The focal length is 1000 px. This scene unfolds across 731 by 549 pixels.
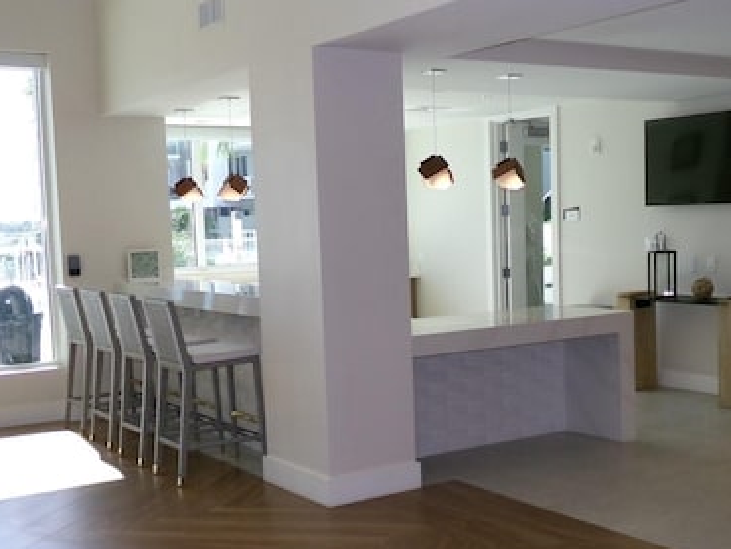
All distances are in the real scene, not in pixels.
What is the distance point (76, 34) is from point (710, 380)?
5536mm

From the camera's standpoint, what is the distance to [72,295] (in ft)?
23.1

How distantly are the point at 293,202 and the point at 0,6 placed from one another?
361 cm

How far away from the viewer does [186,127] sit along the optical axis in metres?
9.74

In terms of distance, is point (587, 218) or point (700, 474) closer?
point (700, 474)

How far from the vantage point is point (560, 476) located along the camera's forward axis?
5.36 m

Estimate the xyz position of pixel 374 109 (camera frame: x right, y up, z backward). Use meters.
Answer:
(0.05, 0.83, -5.08)

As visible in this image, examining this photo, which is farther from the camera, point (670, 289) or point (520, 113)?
point (520, 113)

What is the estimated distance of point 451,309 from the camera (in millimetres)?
10611

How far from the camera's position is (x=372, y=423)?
5.13m

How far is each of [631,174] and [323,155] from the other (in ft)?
13.4

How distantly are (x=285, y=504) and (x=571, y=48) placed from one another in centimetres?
315

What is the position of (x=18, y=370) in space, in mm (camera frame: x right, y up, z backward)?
(-2604, -728, -7710)

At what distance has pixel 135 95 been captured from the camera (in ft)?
23.4

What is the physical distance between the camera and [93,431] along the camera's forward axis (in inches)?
281

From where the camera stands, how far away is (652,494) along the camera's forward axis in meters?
4.94

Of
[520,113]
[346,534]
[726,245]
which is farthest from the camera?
[520,113]

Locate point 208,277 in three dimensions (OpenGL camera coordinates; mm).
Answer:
(-1532, -34, -9939)

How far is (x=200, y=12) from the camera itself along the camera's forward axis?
19.8 ft

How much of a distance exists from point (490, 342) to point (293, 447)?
1.23 m

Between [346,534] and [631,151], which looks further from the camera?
[631,151]

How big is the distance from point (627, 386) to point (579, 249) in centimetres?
285

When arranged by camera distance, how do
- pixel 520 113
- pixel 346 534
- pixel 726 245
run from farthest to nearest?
pixel 520 113, pixel 726 245, pixel 346 534
